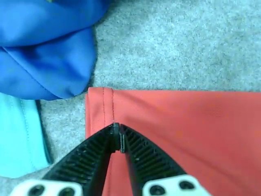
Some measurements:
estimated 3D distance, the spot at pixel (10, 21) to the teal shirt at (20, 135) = 8.2 centimeters
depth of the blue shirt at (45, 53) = 14.9 centimeters
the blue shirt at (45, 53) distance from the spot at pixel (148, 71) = 8.5 centimeters
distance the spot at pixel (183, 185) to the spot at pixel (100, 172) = 4.0 centimeters
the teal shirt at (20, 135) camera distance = 14.2 centimeters
